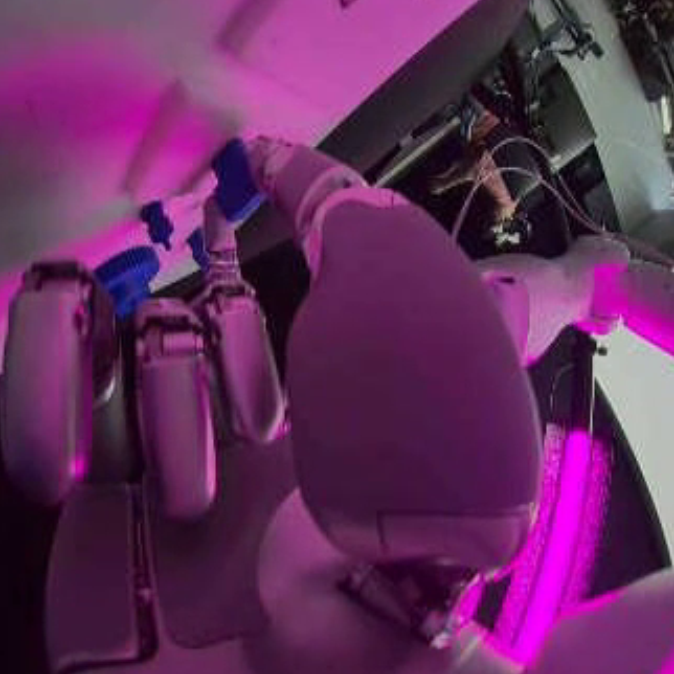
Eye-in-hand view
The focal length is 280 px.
Question: Okay, point x=361, y=1 versus point x=170, y=47: which one's closer to the camera?
Answer: point x=170, y=47

Question: Give me the range from the camera to point x=122, y=95.
Answer: 2.0 inches

Question: How far does point x=72, y=239 lie from the point of view of this shot?
Answer: 3.3 inches

Question: Distance, point x=122, y=95 to point x=118, y=103?
Answer: 0.1 inches

